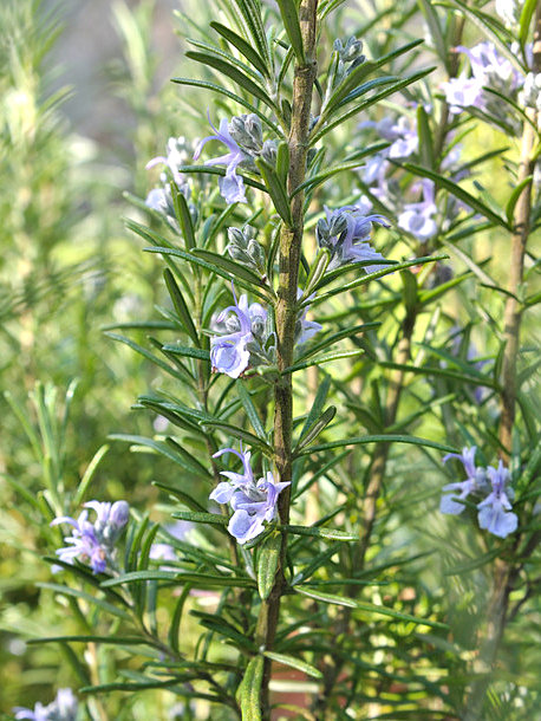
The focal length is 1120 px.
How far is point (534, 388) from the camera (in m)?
0.266
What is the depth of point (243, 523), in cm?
20.9
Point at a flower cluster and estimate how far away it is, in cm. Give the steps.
Location: (251, 337)
Edges: (210, 351), (313, 320)
Span in pixels = sqrt((313 - 210)^2 + (351 - 320)^2) = 108 px
True span: about 2.0 cm
Depth = focal length * true span / span in pixels = 1120 * 2.0 / 108 = 20.7 cm
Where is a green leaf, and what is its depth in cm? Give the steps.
Location: (379, 441)
Edges: (299, 453), (455, 448)
Span in pixels = sqrt((455 - 299)^2 + (453 - 448)^2) = 156 px
True span: about 2.9 cm
Depth = focal length * true span / span in pixels = 1120 * 2.9 / 156 = 20.8 cm
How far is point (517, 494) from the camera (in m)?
0.253
